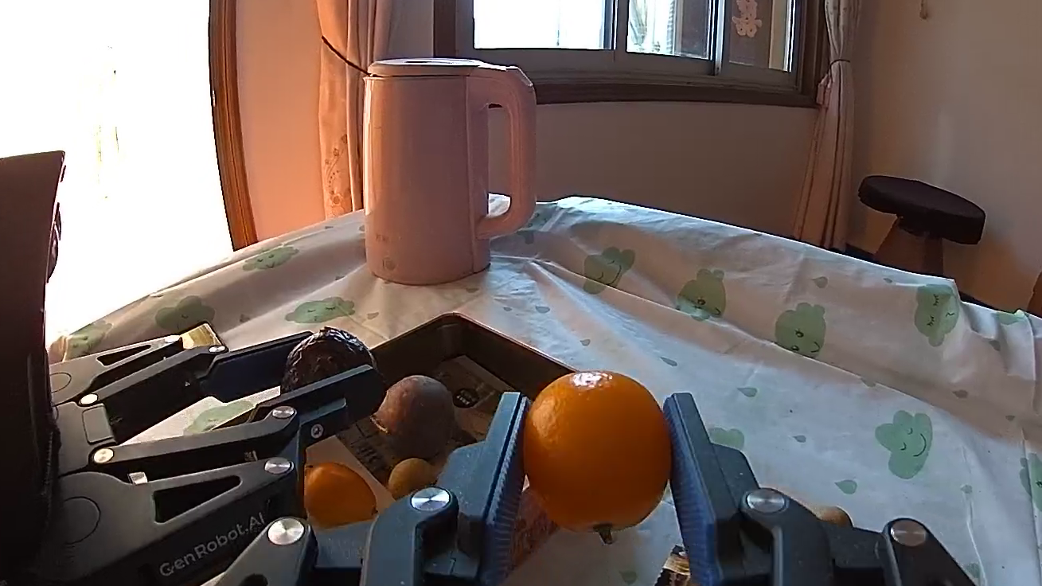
Q1. Teleop here, how wide is the orange at <597, 444> so I can set the jaws in millimetres? Roughly is fine.
A1. approximately 34 millimeters

Q2. Please tell me the depth of the dark fruit at <416, 415> as seen from the camera. Use millimetres. Roughly is fine.
A2. approximately 245 millimeters

Q3. What distance is there between the dark fruit at <416, 415> and the stool at <929, 214> in millimetres? Roughly is fine.
A3. approximately 1978 millimeters

